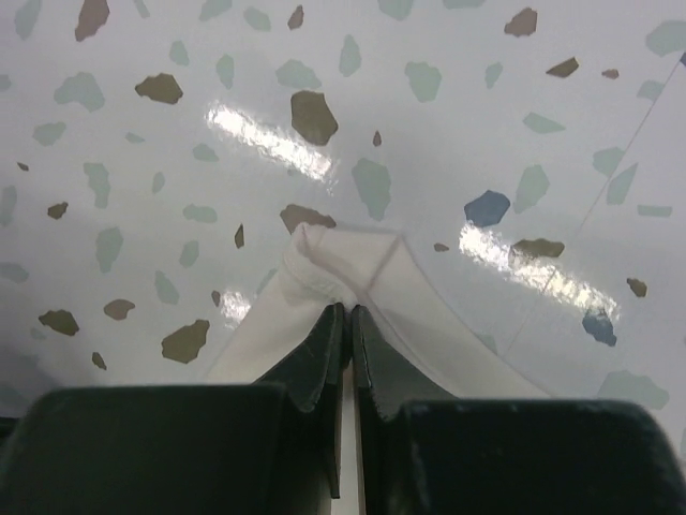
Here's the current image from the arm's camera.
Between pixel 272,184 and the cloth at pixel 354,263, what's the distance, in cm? 4.3
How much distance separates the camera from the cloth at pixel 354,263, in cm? 15.6
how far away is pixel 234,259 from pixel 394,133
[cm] 7.7
